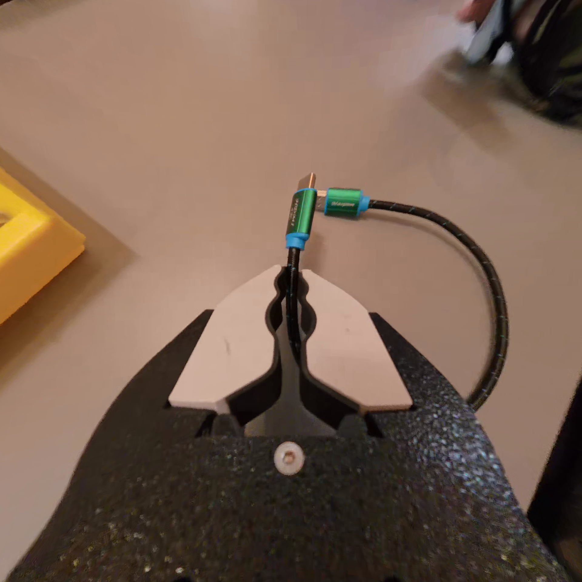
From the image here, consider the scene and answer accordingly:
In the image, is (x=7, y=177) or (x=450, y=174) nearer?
(x=7, y=177)

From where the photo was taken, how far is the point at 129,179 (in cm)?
19.0

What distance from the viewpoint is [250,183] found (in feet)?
0.654

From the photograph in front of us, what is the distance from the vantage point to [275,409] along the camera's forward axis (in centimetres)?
15.5

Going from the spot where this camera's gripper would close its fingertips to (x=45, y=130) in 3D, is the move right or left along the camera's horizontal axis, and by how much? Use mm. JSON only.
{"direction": "left", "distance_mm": 196}

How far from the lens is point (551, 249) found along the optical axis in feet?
0.680

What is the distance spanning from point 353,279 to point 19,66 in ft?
1.102

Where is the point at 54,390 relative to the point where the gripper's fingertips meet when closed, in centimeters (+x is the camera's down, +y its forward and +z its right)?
(7.1, 0.4, -14.2)

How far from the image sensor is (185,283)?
0.567 feet

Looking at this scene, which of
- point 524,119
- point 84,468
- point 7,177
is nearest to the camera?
point 84,468

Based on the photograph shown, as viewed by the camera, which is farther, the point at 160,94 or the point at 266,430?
the point at 160,94

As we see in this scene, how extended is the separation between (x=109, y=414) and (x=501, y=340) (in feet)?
0.747

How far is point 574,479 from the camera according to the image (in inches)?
7.30

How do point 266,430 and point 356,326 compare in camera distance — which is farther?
point 266,430

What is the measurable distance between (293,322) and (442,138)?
231 mm

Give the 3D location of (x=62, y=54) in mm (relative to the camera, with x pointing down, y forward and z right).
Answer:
(-210, 217, -203)

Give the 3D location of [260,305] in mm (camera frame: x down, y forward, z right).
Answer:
(6, 97, -12)

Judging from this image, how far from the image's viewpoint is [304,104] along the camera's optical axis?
22.7cm

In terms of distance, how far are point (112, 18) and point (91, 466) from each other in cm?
37.1

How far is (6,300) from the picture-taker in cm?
13.1

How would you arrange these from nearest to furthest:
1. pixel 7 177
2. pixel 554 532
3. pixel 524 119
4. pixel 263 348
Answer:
pixel 263 348 → pixel 7 177 → pixel 554 532 → pixel 524 119

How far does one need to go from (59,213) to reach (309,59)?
10.35 inches

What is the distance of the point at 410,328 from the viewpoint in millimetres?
178

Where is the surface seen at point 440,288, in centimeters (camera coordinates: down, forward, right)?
(-0.2, 18.9, 11.6)

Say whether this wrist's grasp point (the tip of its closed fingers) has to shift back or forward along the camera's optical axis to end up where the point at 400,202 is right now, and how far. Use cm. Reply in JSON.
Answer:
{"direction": "forward", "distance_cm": 6.4}

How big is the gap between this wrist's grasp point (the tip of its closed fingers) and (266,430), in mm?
99

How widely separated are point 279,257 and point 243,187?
6.8cm
